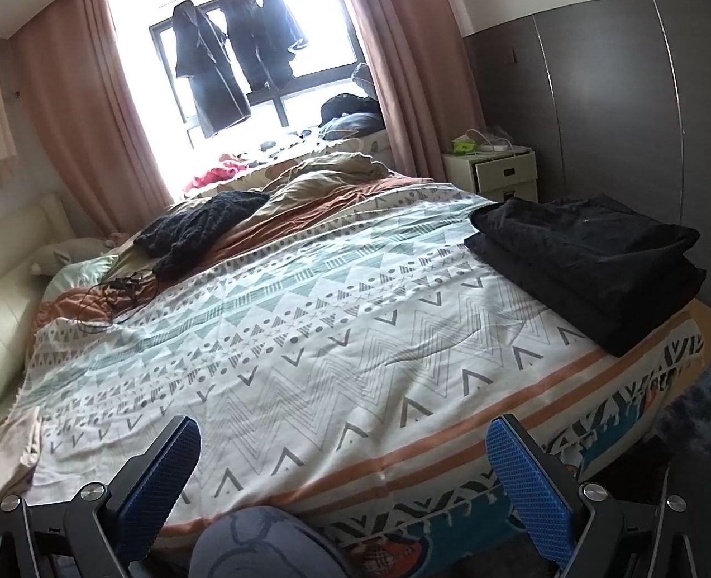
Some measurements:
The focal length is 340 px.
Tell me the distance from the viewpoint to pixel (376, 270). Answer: 722 mm
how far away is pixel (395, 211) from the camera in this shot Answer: 1046 mm
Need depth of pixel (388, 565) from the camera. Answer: 362 mm
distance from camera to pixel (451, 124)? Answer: 1758 mm
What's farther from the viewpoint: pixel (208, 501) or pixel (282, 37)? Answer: pixel (282, 37)
